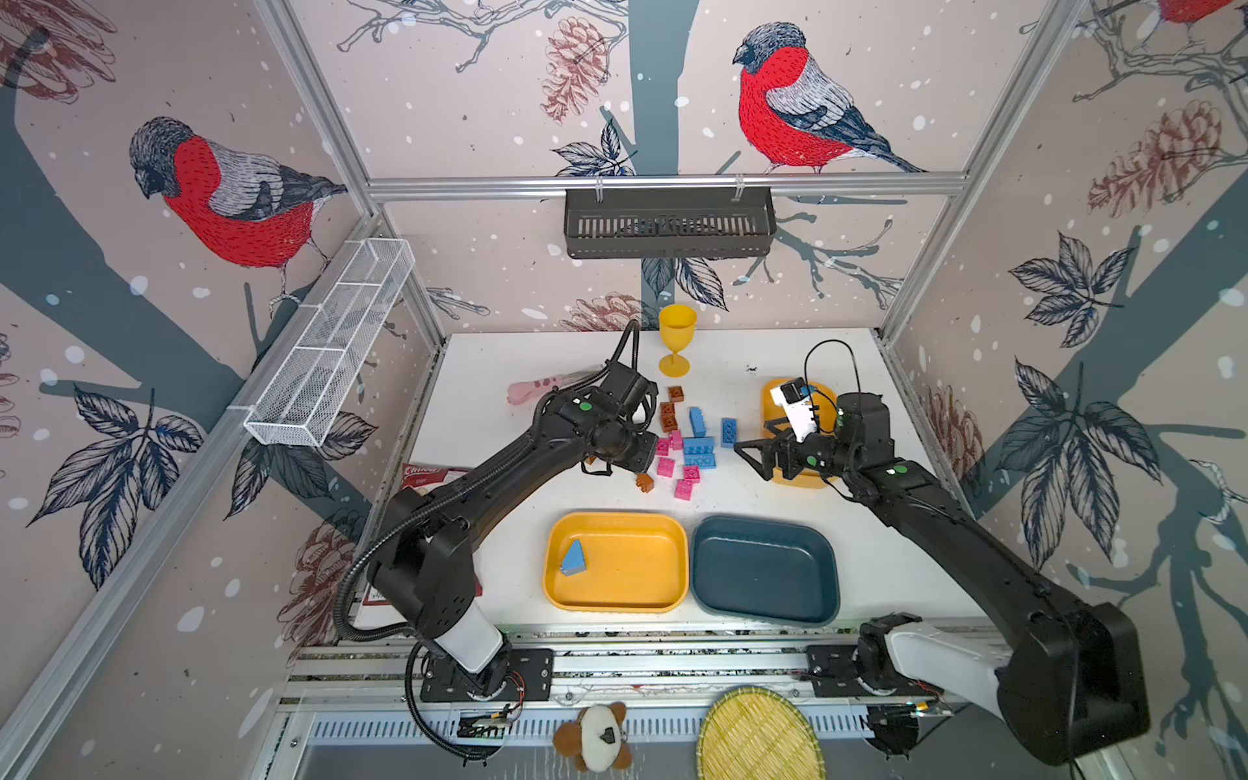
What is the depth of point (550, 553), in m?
0.82
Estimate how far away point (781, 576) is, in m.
0.84
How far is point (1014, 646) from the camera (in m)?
0.42
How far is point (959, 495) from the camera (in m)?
1.01
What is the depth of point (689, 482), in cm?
95.1
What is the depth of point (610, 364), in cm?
68.0
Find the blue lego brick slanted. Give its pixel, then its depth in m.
(574, 562), 0.844 m
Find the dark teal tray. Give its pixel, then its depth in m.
(752, 570), 0.846 m
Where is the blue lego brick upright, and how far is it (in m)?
(698, 420), 1.056 m
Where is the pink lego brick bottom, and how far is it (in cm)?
(682, 491), 94.3 cm
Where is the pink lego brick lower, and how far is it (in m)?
(665, 467), 0.976 m
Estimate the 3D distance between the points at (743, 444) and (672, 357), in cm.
44.0
